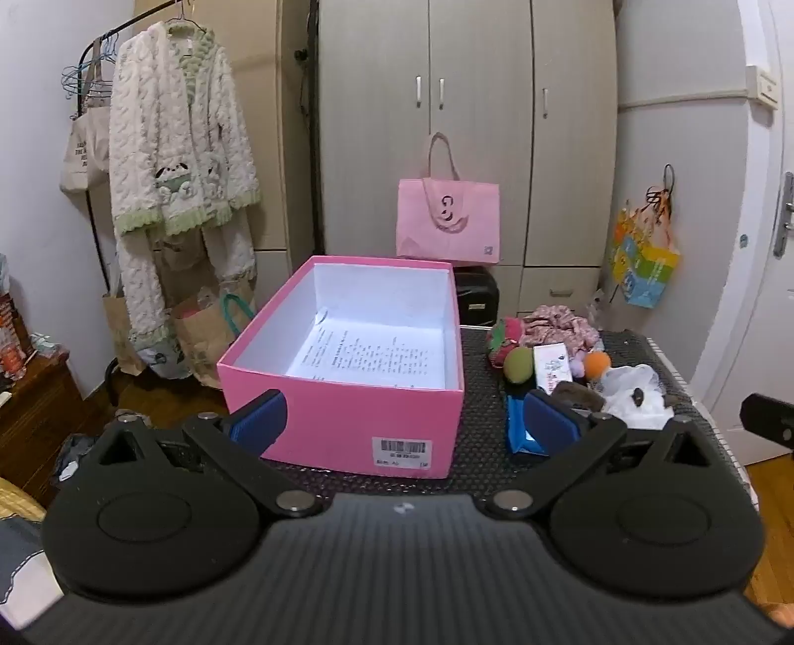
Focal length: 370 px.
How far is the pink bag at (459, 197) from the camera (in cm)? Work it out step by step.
Physical size ≈ 31.0 cm
Endpoints: (398, 194), (499, 200)
Size in pixels = √((499 − 398)² + (200 − 194)²) = 101 px
Depth = focal length × physical size ÷ size in pixels = 370 × 31.0 ÷ 101 = 113.6 cm
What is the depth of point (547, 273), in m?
1.308
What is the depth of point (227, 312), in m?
1.120
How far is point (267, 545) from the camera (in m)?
0.045
